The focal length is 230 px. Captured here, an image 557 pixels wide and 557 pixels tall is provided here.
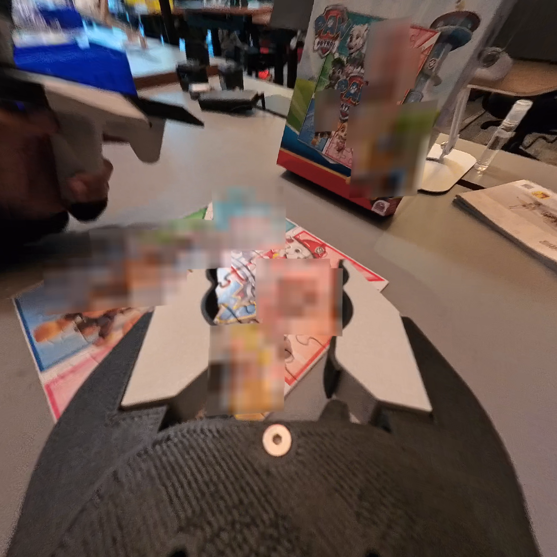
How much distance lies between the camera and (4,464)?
13.9 centimetres

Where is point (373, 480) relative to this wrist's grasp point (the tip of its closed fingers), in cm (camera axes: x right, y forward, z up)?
(1.8, -10.8, -5.3)

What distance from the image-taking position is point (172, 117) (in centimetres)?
22.7

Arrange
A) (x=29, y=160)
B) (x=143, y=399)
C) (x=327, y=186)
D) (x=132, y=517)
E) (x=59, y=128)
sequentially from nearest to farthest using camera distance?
(x=132, y=517) → (x=143, y=399) → (x=59, y=128) → (x=29, y=160) → (x=327, y=186)

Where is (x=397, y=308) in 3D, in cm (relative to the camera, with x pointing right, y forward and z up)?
(10.7, 21.1, -2.7)

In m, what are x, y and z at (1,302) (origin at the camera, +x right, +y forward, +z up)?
(-0.249, 0.210, -0.021)

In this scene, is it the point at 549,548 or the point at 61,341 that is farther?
the point at 61,341

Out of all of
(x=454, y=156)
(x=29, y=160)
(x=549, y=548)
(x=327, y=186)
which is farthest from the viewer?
(x=454, y=156)

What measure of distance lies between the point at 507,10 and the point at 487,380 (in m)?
0.291

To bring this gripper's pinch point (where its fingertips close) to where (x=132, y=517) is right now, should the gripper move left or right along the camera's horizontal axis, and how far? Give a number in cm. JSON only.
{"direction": "left", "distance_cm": 2.5}

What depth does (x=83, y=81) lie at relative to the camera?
44.2cm

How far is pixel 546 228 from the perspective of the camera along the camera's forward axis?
0.272 meters

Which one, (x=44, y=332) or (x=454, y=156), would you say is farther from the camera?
(x=454, y=156)

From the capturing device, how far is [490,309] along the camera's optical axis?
21.1cm

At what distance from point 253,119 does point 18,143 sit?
0.435 m

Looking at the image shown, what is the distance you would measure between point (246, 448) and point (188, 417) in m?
0.027

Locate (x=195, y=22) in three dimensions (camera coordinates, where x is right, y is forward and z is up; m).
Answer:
(-0.804, 2.261, 2.474)

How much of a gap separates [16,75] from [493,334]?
0.397 metres

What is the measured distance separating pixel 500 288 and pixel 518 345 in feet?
0.195

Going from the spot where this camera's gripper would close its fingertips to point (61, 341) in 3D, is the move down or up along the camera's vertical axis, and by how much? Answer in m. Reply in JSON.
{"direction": "down", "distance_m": 0.065}

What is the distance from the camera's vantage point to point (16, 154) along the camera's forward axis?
189 millimetres

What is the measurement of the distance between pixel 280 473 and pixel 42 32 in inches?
84.65

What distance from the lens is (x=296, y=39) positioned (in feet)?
5.507

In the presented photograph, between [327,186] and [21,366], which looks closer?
[21,366]

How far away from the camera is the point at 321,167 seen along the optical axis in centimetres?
30.3

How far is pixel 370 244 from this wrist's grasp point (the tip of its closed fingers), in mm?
153

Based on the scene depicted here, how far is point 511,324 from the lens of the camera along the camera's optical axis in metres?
0.202
